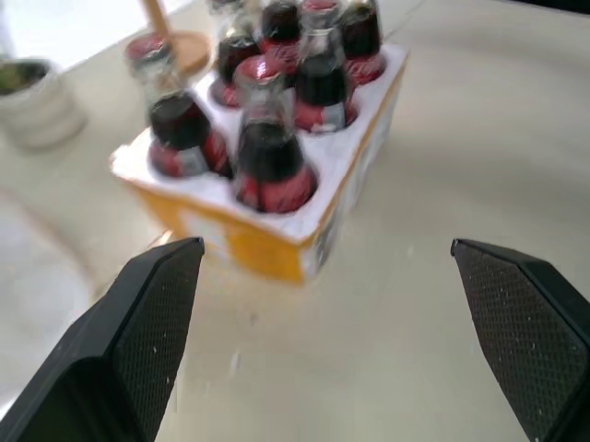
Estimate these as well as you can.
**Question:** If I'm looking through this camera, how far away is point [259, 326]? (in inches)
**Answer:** 11.7 inches

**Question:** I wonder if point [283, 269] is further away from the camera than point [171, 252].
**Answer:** yep

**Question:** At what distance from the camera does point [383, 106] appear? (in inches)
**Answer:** 12.1 inches

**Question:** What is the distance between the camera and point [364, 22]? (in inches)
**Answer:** 12.0 inches

